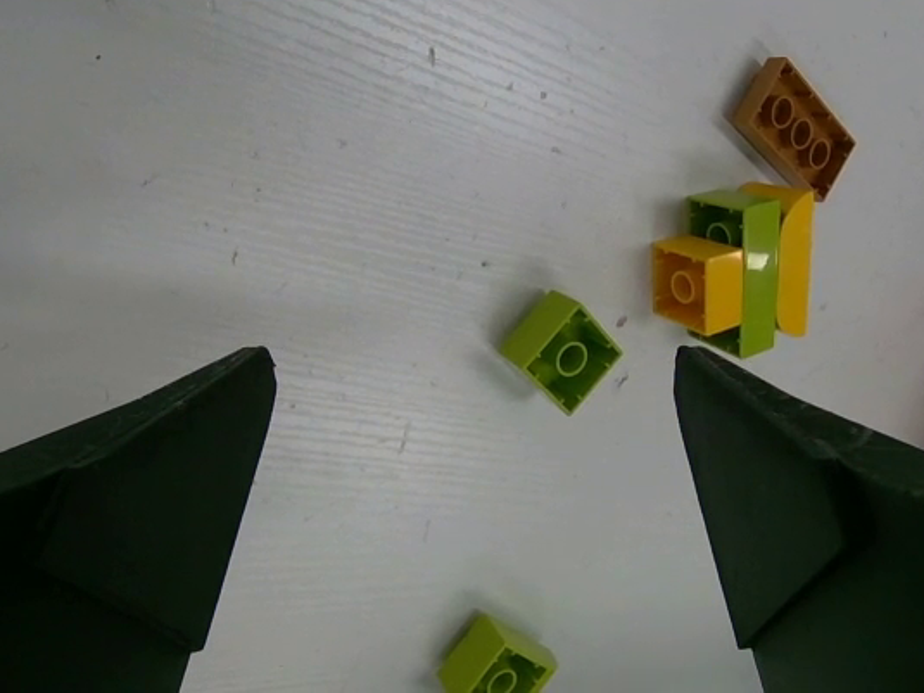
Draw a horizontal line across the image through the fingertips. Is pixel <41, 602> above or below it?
below

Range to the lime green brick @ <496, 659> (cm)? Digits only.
26.4

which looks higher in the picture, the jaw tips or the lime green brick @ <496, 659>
the jaw tips

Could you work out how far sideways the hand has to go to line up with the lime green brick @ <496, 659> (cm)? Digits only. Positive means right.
0.6

